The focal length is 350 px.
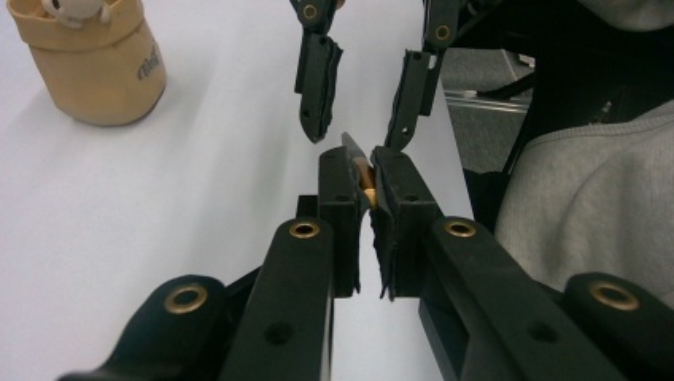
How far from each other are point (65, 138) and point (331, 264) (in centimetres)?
27.2

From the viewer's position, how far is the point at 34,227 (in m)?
0.21

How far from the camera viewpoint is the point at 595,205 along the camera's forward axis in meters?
0.23

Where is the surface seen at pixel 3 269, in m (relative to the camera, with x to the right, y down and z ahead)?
(-0.184, 0.043, 0.190)

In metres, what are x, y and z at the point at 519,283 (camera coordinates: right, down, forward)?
(0.032, 0.016, 0.061)

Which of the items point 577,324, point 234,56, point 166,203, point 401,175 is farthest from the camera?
point 234,56

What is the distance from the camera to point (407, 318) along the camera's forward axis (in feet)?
0.62

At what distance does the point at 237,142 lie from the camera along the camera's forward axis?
259mm

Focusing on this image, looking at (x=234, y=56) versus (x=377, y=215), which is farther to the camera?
(x=234, y=56)

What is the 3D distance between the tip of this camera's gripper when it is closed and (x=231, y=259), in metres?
0.12

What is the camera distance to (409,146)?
0.27m

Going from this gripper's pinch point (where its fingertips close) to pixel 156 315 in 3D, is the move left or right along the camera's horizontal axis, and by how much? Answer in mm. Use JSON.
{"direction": "left", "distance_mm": 40}

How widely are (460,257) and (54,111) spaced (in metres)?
0.32

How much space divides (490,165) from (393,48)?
2.950ft

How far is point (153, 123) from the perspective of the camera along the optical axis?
266mm

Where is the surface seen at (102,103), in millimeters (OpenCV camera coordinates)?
(-165, -61, 240)

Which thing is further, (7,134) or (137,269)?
(7,134)

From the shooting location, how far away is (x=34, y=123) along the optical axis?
25.7 cm

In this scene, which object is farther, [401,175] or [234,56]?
[234,56]

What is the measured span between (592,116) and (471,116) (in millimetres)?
956

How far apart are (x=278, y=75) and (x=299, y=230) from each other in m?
0.26

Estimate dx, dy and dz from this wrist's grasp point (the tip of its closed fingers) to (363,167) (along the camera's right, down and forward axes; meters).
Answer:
(-0.001, -0.010, 0.012)

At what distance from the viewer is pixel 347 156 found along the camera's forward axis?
0.399ft

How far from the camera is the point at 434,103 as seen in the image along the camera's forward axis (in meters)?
0.30

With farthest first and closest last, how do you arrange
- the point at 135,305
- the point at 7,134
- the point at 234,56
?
the point at 234,56 → the point at 7,134 → the point at 135,305

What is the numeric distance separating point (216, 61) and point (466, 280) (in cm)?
32.1

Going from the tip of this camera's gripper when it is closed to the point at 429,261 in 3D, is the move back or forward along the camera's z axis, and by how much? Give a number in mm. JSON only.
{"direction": "back", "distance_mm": 31}
